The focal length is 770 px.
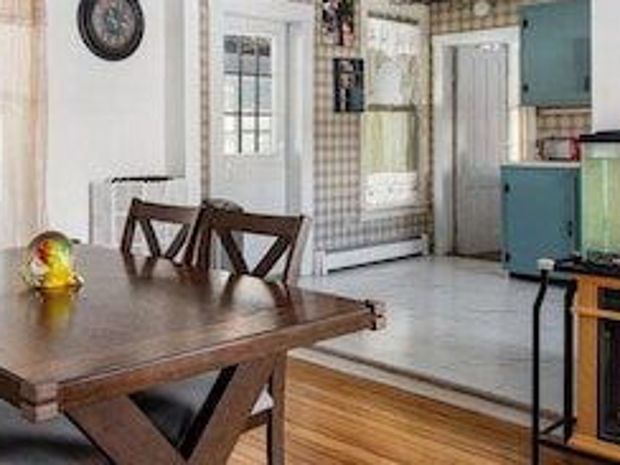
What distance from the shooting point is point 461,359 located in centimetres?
384

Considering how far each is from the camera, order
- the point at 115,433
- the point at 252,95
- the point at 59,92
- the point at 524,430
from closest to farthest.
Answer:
the point at 115,433, the point at 524,430, the point at 59,92, the point at 252,95

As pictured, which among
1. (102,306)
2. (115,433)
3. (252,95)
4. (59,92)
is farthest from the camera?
(252,95)

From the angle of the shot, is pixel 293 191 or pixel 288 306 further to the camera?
pixel 293 191

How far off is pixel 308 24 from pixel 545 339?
2793mm

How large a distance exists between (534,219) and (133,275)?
4.34m

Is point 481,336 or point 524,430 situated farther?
point 481,336

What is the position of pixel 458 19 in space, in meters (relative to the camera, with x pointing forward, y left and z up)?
(6.80, -1.22, 1.84)

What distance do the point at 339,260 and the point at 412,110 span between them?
1.60 metres

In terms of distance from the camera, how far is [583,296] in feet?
8.80

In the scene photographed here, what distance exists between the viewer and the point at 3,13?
3.64 m

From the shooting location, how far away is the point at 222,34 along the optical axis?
16.7ft

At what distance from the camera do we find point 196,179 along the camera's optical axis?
465 centimetres

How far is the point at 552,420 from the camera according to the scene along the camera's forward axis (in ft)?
10.2

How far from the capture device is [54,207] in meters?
4.04

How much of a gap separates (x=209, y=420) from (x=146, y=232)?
1196 millimetres

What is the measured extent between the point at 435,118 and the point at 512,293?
2056 mm

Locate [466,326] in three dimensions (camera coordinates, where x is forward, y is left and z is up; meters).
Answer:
(4.51, -0.82, -0.50)

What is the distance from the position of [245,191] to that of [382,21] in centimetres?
207

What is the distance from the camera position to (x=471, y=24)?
6735mm

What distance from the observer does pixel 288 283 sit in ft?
7.00

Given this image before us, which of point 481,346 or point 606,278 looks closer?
point 606,278

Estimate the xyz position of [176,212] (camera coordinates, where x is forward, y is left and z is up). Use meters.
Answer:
(2.59, 0.46, 0.07)
